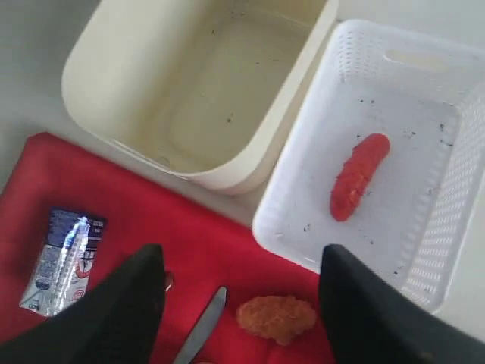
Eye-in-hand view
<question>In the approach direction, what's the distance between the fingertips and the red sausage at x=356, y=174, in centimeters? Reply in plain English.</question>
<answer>The along-axis distance from the fingertips to the red sausage at x=356, y=174 works out to 22.6 cm.</answer>
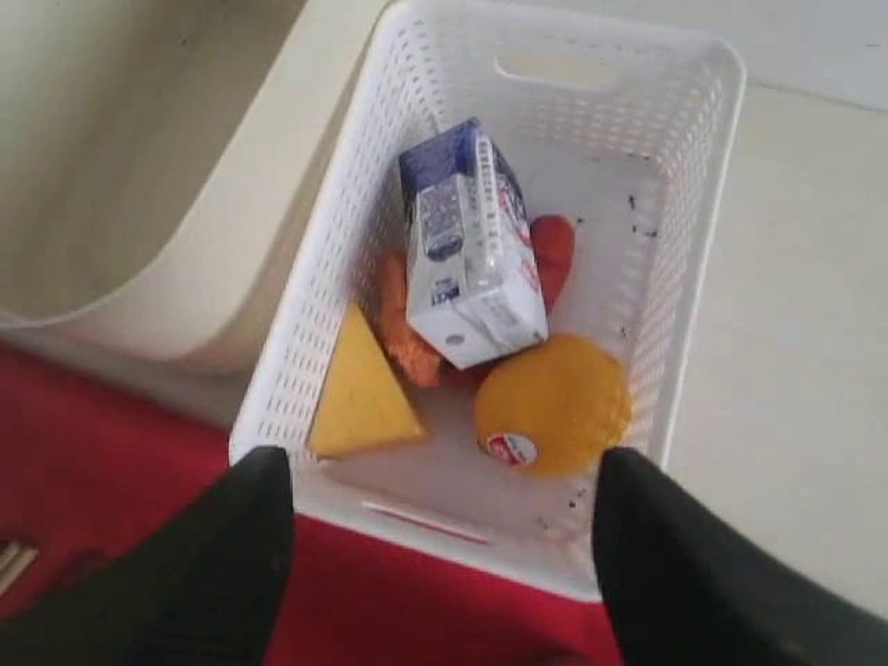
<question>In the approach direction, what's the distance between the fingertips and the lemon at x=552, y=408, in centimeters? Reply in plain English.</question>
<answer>The along-axis distance from the fingertips to the lemon at x=552, y=408 works out to 13.4 cm.</answer>
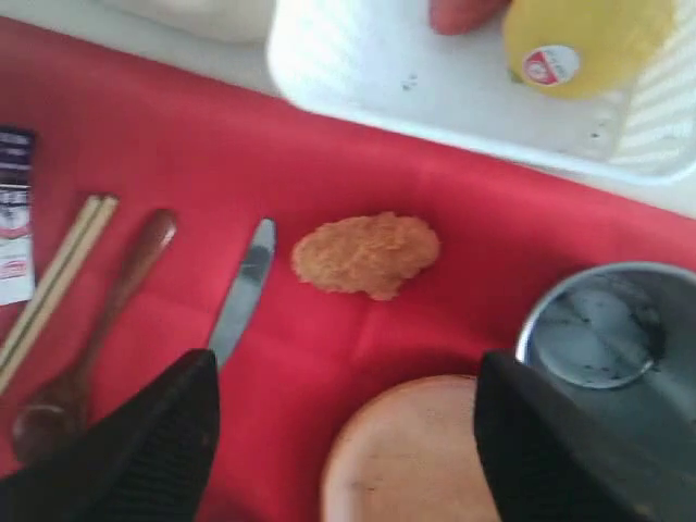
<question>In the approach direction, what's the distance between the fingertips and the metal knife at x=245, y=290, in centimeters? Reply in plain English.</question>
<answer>The along-axis distance from the fingertips to the metal knife at x=245, y=290 works out to 16.4 cm.</answer>
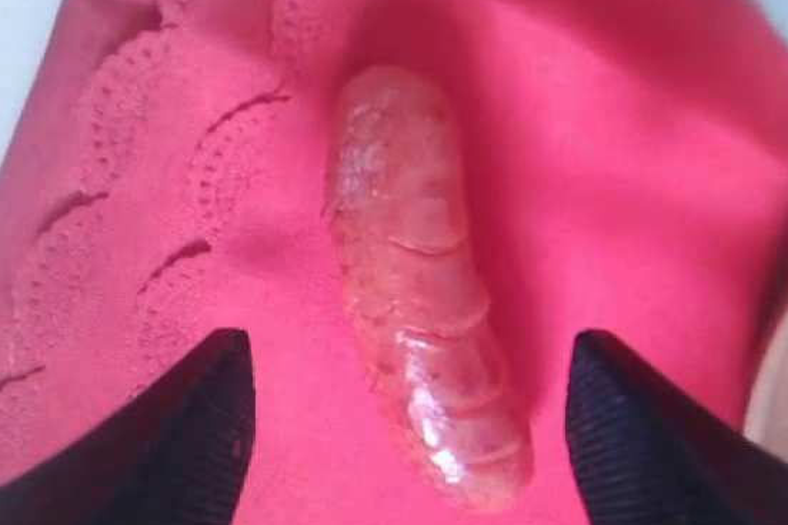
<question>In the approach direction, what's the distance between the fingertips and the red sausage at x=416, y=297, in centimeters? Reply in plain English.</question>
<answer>The along-axis distance from the fingertips to the red sausage at x=416, y=297 works out to 1.4 cm.</answer>
